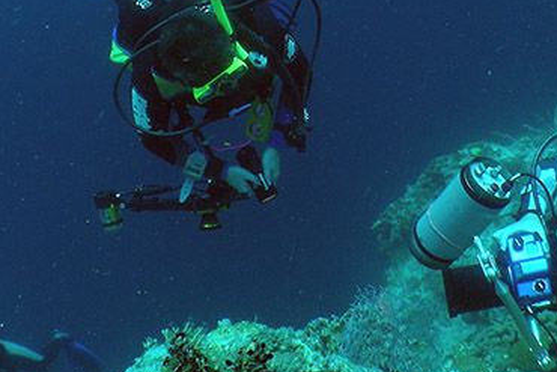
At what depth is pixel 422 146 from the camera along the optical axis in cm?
2337

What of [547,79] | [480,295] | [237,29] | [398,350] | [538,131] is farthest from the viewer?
[547,79]

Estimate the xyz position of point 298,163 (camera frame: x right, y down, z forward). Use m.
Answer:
(0.82, -0.87, 22.27)

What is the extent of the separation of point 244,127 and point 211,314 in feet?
54.7

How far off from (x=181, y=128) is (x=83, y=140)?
3017 cm

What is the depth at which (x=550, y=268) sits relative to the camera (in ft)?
10.8

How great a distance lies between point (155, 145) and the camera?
17.4 ft

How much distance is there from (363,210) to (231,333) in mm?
16314

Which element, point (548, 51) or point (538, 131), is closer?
point (538, 131)

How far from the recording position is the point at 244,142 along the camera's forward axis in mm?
5161

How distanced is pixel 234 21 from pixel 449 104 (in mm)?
21446

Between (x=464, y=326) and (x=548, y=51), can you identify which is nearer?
(x=464, y=326)

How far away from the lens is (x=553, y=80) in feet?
76.4

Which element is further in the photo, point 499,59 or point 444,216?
point 499,59

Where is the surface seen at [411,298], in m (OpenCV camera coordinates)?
(1.76, 1.46, 7.81)

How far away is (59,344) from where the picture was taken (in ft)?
42.0

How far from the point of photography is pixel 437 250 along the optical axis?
4.29 m

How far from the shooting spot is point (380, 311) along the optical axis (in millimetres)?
5943

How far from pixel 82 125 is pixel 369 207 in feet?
64.1

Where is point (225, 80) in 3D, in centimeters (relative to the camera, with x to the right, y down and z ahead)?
(-37, -75, 423)

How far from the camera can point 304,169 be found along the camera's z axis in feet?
72.3

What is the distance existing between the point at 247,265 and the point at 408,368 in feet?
51.1

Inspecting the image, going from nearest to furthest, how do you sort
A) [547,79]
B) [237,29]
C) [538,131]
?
[237,29] < [538,131] < [547,79]
